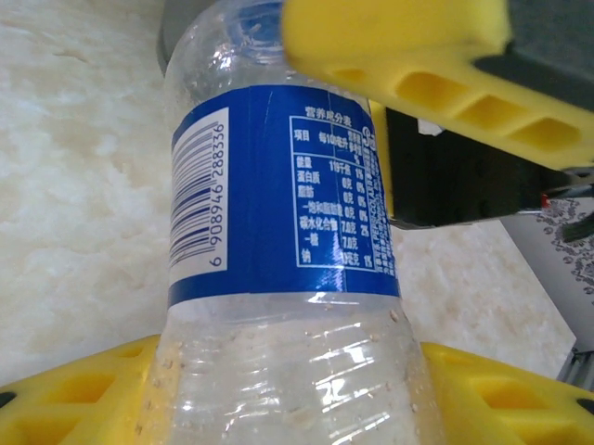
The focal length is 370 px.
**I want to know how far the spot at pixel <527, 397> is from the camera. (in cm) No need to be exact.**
7 centimetres.

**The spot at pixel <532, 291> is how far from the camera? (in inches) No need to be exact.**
24 inches.

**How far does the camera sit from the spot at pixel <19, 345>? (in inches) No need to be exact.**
9 inches.

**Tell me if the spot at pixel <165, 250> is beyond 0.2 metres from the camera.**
Yes.

